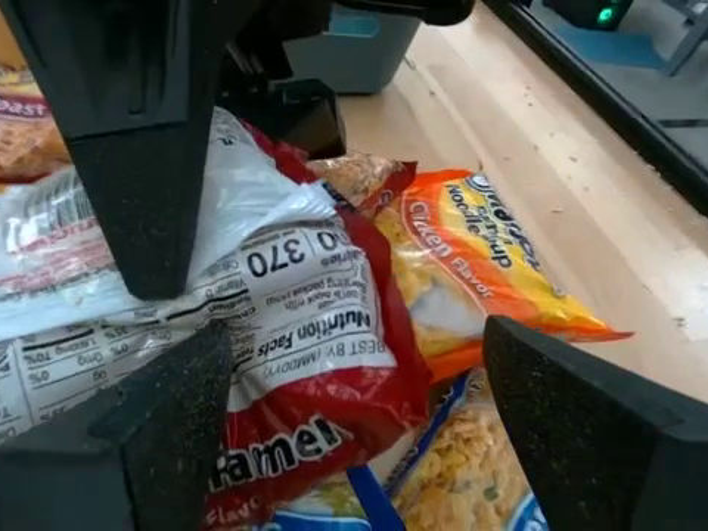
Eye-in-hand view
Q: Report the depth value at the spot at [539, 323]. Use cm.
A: around 20.7 cm
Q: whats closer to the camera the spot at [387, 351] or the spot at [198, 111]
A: the spot at [198, 111]
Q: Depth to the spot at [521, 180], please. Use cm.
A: around 36.6 cm
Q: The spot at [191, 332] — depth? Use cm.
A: around 10.4 cm
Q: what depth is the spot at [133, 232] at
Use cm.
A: around 9.2 cm
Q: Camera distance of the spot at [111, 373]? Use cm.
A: around 9.5 cm
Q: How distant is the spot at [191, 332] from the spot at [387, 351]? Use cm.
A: around 4.6 cm
